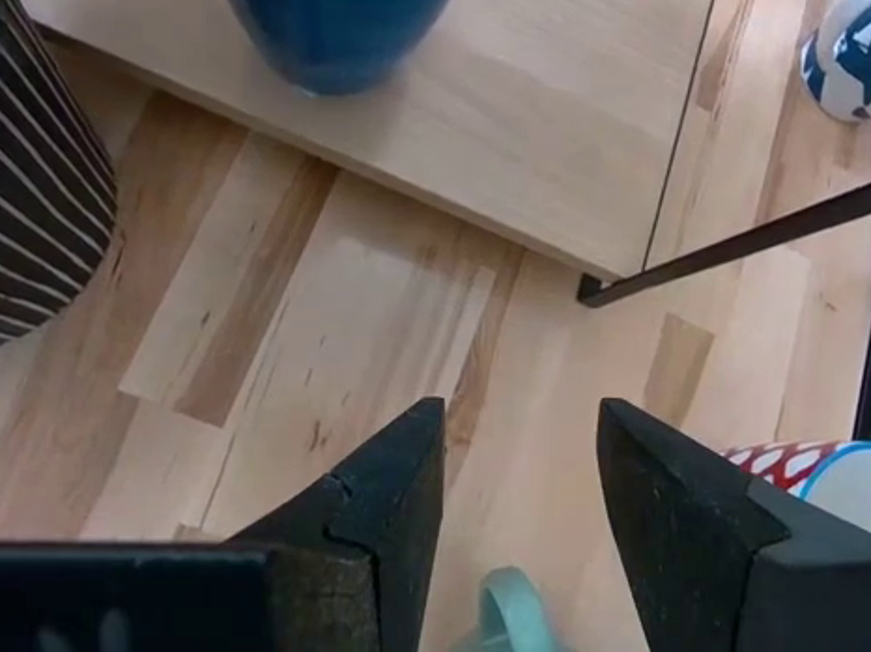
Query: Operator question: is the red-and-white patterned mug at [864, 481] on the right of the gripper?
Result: yes
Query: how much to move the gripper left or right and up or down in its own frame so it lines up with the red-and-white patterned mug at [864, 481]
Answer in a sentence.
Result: To center the red-and-white patterned mug at [864, 481] on the tool axis, the gripper moves 5.3 inches right and 3.0 inches down.
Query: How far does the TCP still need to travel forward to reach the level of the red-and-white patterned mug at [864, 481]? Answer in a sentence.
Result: The red-and-white patterned mug at [864, 481] lies ahead of the gripper tips, along the gripper axis, by 3.7 inches.
